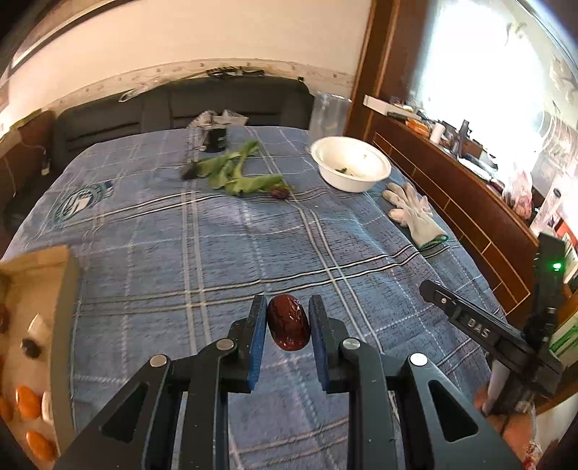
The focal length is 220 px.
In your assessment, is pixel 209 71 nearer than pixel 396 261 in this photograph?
No

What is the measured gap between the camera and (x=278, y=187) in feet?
1.11

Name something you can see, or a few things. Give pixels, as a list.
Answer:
- cardboard box (39,314)

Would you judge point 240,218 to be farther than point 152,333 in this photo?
Yes

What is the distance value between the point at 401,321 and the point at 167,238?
289mm

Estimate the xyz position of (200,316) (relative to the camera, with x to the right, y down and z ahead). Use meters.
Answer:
(-0.082, 0.067, 0.188)

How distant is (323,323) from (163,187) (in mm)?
339

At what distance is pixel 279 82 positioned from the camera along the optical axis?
3.423ft

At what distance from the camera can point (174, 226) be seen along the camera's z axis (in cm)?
25.8

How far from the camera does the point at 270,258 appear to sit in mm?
252

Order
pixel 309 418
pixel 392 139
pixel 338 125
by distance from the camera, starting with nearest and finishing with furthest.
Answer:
pixel 309 418 → pixel 338 125 → pixel 392 139

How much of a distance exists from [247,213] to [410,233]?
0.25 m

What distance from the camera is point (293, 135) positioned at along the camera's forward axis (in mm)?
538

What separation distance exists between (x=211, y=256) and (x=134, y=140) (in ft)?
1.59

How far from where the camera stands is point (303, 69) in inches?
44.44

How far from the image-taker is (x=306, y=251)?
10.50 inches

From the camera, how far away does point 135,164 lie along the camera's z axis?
0.36 metres

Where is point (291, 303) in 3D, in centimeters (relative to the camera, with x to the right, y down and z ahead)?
(0.2, 3.2, 11.7)
